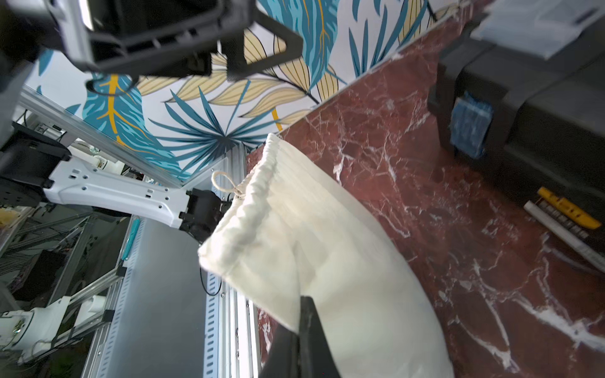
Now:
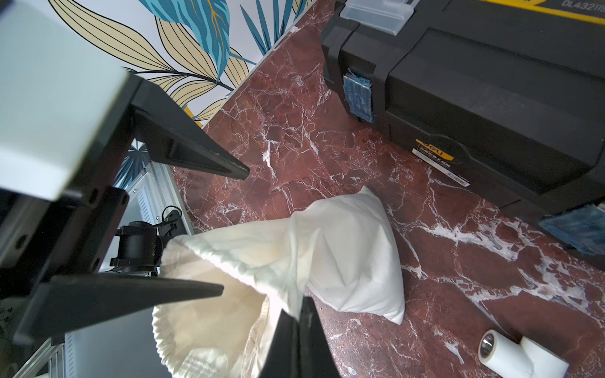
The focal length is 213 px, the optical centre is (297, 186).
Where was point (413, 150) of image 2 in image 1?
[527, 204]
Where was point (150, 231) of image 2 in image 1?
[216, 201]
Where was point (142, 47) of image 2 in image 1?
[257, 51]
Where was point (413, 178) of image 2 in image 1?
[518, 238]
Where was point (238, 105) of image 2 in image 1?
[321, 116]
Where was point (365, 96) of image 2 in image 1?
[480, 125]
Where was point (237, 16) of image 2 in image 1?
[343, 37]
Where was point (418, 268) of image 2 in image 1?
[505, 354]
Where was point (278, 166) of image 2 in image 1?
[347, 181]
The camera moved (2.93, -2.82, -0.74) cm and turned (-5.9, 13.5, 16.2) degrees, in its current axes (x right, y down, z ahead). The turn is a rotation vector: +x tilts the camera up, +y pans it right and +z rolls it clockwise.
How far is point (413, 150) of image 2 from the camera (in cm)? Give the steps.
Same point in image 1: (527, 204)
Lens distortion: small
Without the rotation = (527, 204) rotated by (5.9, -13.5, -16.2) degrees = (435, 134)
Disparity in x = 435 - 413 = 22 px
Pixels from centre = 435 - 297 = 138 px
Depth = (focal length · move right - pixels from centre · move ahead) / disparity = (213 · 2.93 - 138 · (-0.74)) / 22 = (624.09 - (-102.12)) / 22 = 726.21 / 22 = 33.0 cm
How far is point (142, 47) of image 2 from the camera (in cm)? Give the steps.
Same point in image 1: (257, 51)
Lens distortion: small, but non-square pixels can throw off triangulation
Estimated depth ≈ 46.7 cm
